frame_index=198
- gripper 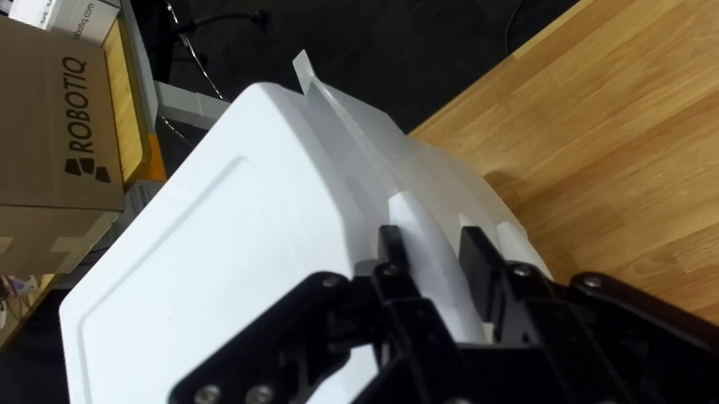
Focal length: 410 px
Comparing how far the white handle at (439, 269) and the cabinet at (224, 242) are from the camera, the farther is the cabinet.
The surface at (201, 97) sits 43.5 inches from the camera.
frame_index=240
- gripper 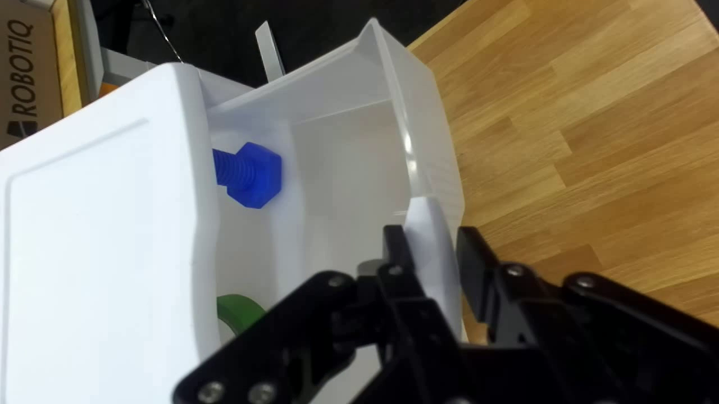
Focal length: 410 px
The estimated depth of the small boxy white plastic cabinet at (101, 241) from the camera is 10.1 inches.
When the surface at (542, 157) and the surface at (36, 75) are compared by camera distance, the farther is the surface at (36, 75).
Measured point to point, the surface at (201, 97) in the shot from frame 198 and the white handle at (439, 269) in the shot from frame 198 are 43.1 inches apart.
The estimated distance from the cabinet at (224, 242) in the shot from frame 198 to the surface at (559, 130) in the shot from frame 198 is 13.4 inches.
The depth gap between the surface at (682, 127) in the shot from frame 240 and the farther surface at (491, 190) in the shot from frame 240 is 3.5 inches.
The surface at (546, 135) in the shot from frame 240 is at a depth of 16.1 inches.
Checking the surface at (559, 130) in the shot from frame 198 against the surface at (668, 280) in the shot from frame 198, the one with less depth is the surface at (668, 280) in the shot from frame 198.
